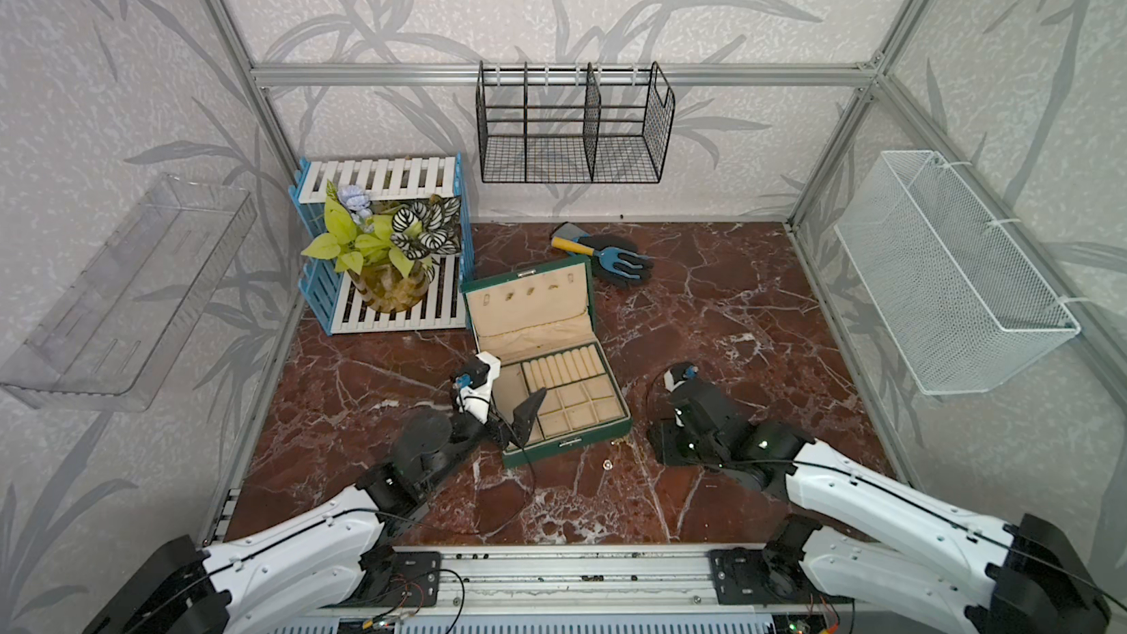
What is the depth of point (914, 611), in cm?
52.3
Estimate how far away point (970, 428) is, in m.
0.788
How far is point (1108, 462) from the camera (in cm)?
59.9
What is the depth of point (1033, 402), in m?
0.690
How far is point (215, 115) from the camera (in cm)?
89.1
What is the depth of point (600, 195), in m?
1.221
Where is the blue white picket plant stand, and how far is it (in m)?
(385, 244), 0.851 m
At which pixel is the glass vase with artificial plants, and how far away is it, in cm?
(387, 250), 85.0 cm
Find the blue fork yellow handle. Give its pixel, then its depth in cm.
(610, 258), 112.8 cm
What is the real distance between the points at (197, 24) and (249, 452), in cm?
74.0
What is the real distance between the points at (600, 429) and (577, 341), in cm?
17.1
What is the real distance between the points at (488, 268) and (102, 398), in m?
0.724
